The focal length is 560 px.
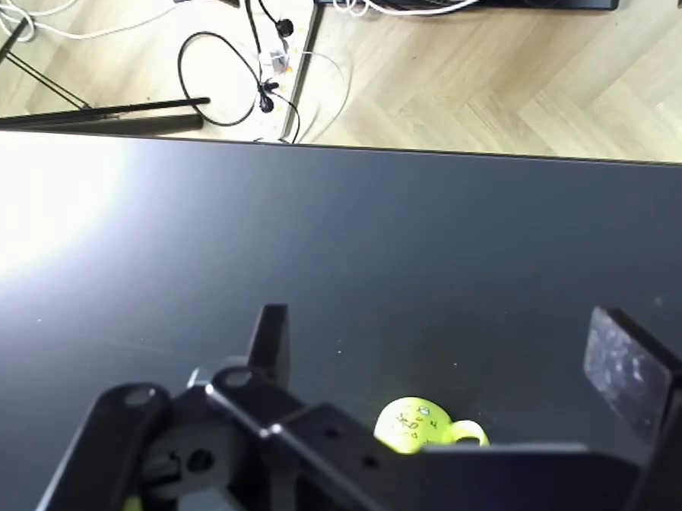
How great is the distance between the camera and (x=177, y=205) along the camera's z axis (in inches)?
23.17

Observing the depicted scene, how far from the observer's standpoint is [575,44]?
118.0 cm

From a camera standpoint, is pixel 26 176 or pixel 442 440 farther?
pixel 26 176

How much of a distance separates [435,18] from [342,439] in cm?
128.2

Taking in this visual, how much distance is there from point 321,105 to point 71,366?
0.88m

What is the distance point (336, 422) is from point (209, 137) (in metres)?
1.49

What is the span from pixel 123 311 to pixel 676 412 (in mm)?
631

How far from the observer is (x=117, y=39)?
1.45m

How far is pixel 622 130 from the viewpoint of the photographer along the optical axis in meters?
1.20

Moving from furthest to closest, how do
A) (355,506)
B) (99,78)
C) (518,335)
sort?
(99,78) > (518,335) > (355,506)

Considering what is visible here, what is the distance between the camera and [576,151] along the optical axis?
123.9 cm

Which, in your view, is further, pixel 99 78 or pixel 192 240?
pixel 99 78

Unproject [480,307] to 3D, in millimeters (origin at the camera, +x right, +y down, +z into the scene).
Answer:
(136, 51, 547)

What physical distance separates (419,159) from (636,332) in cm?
39.3

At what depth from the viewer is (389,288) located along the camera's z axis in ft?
1.84

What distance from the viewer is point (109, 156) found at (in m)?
0.59

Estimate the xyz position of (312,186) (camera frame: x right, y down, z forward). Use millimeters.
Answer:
(-28, -68, 548)

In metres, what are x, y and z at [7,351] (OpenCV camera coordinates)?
(-0.422, 0.123, 0.704)

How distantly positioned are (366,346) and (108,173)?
0.33 metres

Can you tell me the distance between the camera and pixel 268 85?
135.1cm

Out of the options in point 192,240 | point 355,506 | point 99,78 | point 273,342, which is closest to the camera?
point 355,506

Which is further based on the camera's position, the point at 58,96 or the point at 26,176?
the point at 58,96

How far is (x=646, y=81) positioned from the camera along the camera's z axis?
1170 mm
